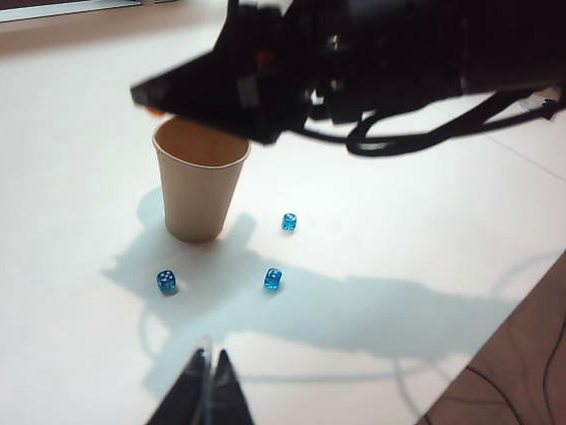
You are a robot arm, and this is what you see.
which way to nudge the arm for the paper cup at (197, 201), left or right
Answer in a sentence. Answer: I'm going with left.
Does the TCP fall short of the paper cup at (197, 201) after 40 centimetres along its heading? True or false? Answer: false
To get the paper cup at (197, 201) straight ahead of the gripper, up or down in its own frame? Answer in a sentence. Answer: The gripper should go down.
